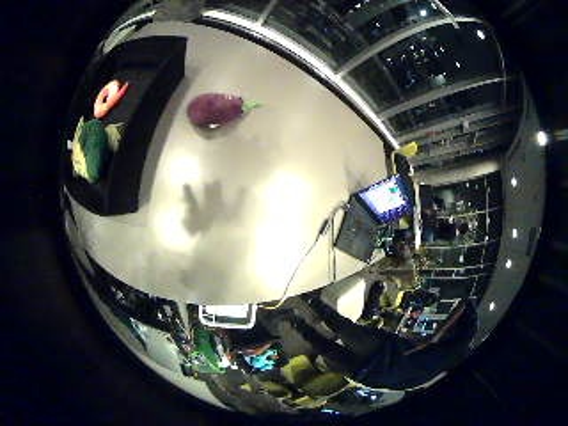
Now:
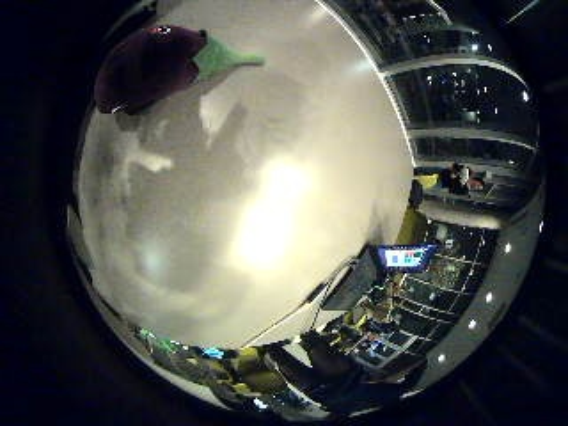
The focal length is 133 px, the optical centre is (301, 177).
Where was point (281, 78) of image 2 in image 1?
[269, 109]
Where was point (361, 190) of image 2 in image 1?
[330, 156]
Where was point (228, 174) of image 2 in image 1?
[259, 151]
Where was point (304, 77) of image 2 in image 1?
[279, 105]
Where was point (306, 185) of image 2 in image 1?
[294, 154]
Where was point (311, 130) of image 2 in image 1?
[289, 128]
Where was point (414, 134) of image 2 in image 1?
[385, 115]
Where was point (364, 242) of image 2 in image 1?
[349, 193]
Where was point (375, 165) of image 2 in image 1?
[336, 141]
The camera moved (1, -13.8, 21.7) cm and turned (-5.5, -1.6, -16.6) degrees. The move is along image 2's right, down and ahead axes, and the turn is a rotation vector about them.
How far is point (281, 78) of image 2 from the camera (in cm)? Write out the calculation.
Same point in image 1: (269, 109)
Lens distortion: too large to triangulate
Estimated depth ≈ 17.3 cm
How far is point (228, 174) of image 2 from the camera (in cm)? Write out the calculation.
Same point in image 1: (259, 151)
Lens distortion: too large to triangulate
Estimated depth ≈ 14.9 cm
